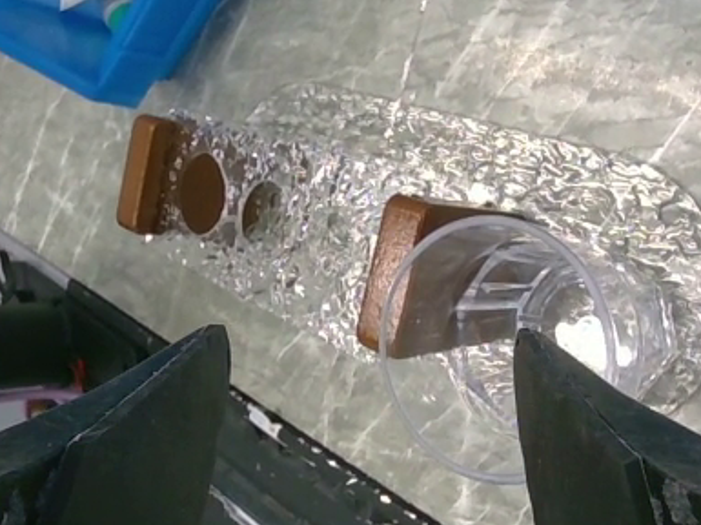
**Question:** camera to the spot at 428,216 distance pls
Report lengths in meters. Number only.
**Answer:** 0.25

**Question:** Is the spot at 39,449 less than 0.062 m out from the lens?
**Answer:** No.

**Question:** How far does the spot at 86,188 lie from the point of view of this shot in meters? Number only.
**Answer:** 0.56

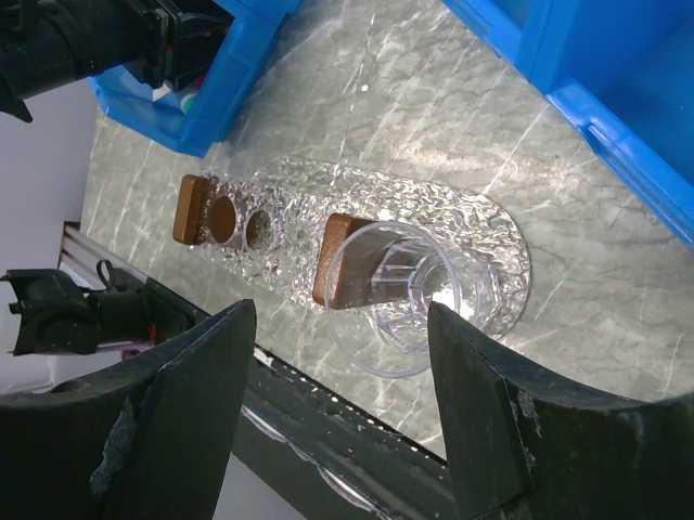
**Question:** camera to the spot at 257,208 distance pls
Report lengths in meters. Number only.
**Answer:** 0.33

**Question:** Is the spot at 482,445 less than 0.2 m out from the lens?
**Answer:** Yes.

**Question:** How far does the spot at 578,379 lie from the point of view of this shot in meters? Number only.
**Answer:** 0.26

